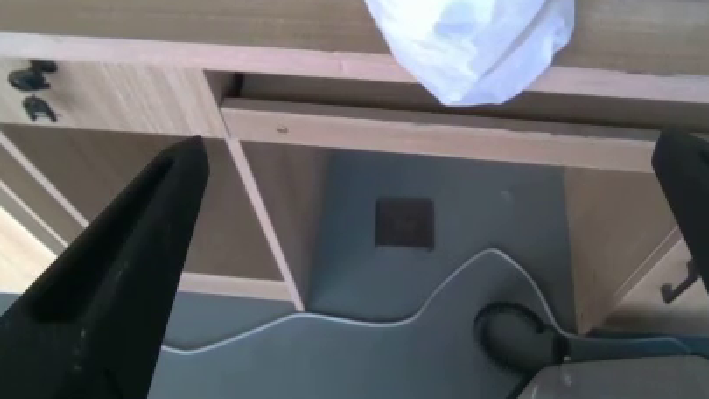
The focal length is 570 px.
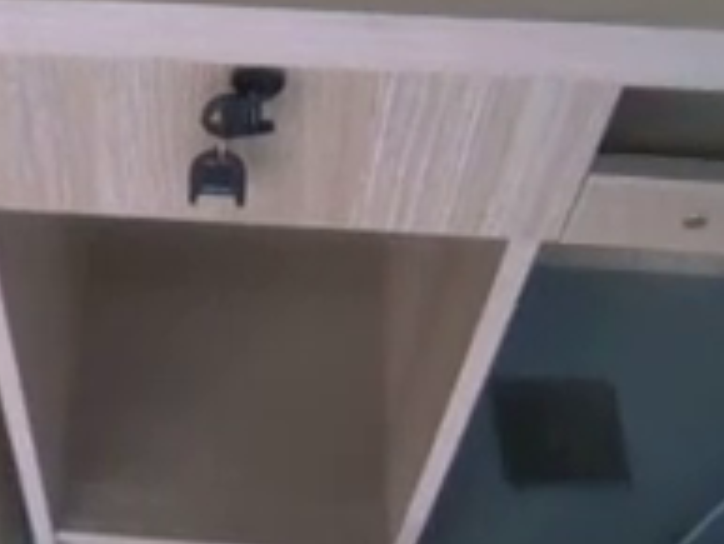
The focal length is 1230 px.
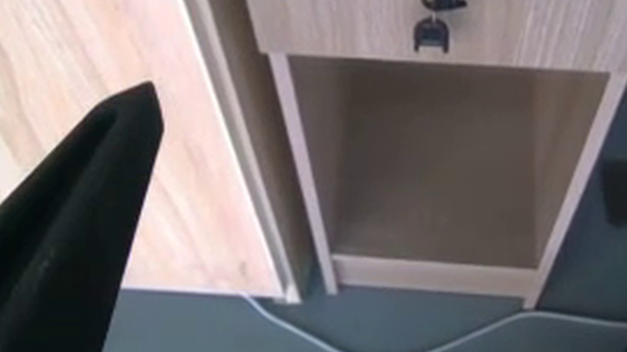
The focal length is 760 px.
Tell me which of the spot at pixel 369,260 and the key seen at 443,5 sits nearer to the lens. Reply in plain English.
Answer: That's the key seen at 443,5.
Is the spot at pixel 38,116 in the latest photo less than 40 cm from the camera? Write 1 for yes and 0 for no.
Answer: 0
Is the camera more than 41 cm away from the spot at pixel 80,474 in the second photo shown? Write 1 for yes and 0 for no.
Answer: 1
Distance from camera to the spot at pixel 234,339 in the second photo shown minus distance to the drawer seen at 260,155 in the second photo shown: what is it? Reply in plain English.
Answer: Estimated 54.1 cm.
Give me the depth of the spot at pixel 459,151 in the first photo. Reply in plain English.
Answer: Its depth is about 57.6 cm.
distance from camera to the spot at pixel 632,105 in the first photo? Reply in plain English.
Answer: Roughly 52.8 cm.
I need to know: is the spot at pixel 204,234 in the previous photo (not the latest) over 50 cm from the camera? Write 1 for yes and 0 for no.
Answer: 1
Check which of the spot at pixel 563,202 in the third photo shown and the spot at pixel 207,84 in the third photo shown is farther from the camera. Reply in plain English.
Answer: The spot at pixel 563,202 in the third photo shown lies farther out.
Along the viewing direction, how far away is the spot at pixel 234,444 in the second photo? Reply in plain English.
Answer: The depth is 103.9 cm.
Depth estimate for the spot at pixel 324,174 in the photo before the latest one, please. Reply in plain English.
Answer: The depth is 57.0 cm.
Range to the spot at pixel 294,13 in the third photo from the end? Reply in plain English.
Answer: The depth is 47.1 cm.
